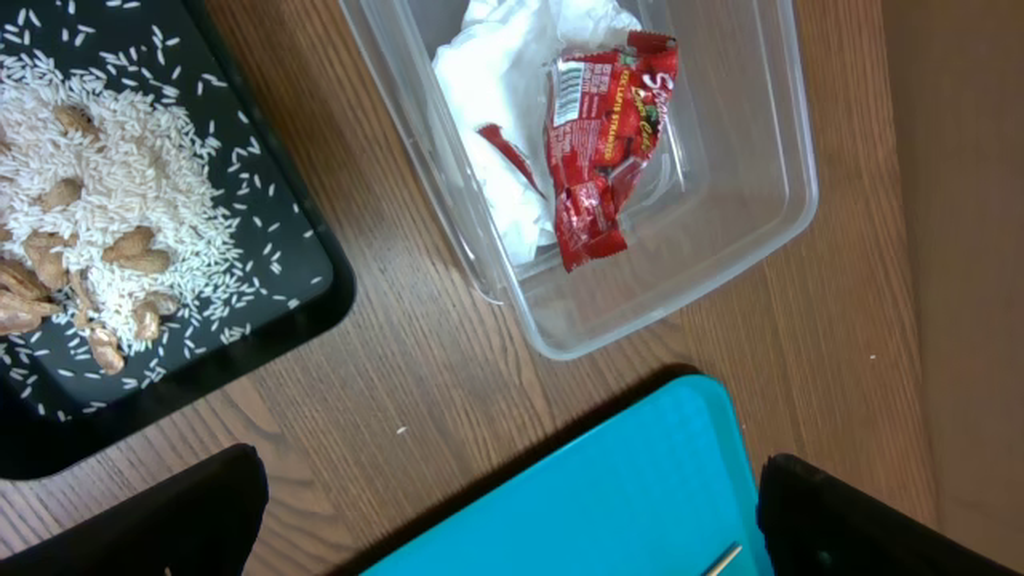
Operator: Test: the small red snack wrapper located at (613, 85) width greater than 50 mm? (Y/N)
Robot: Y
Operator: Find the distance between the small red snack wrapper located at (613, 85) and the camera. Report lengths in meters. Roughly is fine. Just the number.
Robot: 0.27
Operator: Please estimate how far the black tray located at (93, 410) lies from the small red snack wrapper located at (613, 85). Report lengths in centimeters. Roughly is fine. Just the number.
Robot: 32
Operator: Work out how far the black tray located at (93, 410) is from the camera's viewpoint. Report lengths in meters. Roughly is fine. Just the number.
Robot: 0.27
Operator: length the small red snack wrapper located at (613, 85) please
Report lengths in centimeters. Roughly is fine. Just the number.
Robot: 11
